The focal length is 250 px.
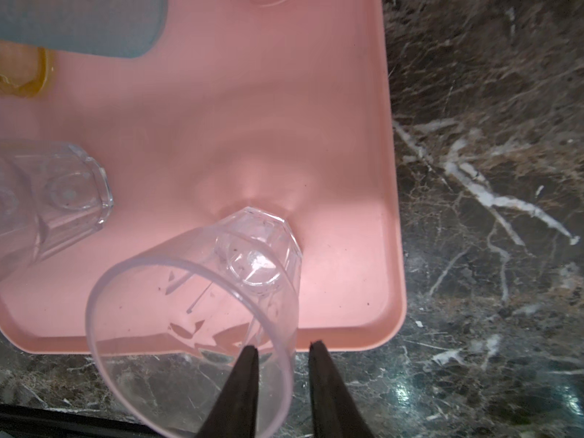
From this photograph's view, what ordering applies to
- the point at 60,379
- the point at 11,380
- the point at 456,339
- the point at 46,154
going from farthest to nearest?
the point at 11,380 > the point at 60,379 > the point at 456,339 > the point at 46,154

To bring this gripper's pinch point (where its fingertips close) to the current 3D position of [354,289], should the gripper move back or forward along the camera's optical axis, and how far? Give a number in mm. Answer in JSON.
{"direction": "forward", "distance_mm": 73}

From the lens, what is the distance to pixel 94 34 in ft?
0.36

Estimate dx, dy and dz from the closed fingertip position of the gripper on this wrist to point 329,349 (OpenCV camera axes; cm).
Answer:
(2.9, 3.4, 7.6)

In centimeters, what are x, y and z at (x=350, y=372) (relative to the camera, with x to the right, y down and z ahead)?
(4.5, 11.2, 19.3)

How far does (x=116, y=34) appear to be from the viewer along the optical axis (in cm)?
11.7

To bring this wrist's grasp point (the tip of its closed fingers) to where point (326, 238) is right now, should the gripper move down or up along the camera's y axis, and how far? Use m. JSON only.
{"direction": "up", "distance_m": 0.038}

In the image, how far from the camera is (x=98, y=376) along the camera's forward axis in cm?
25.5

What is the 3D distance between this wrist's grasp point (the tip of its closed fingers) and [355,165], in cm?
10.2

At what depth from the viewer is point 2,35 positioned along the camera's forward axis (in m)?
0.09

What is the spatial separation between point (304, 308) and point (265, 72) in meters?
0.15

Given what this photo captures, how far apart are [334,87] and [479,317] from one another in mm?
162

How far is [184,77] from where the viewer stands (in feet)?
0.48

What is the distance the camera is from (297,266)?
0.548 feet

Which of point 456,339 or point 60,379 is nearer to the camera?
point 456,339

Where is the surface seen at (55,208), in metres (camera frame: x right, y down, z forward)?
(-0.141, -0.006, 0.141)

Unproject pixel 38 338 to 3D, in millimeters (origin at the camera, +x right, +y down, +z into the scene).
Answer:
(-263, 116, 246)

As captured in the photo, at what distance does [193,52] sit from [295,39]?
6.0cm

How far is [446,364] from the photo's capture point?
6.93 inches

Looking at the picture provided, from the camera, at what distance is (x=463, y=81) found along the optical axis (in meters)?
0.13

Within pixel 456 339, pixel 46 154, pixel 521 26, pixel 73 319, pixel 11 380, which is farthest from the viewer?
pixel 11 380

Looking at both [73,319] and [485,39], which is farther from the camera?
[73,319]

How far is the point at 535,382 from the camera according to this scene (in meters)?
0.17

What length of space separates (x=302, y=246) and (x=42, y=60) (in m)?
0.20

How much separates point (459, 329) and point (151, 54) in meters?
0.26

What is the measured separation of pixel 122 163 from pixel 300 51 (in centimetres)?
14.1

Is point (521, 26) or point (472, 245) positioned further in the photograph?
point (472, 245)
